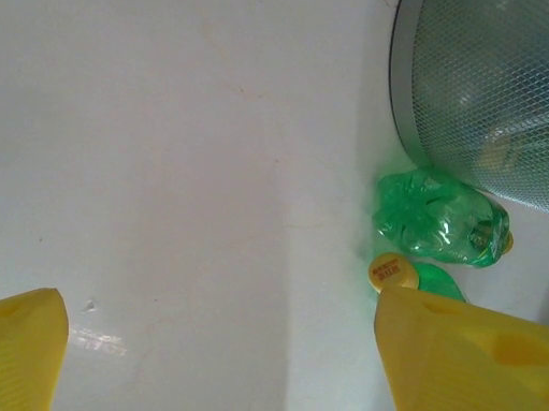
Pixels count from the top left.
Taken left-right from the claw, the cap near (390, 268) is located twelve centimetres right.
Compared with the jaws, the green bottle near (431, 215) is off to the right.
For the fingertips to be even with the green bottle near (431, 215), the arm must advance sixteen centimetres.
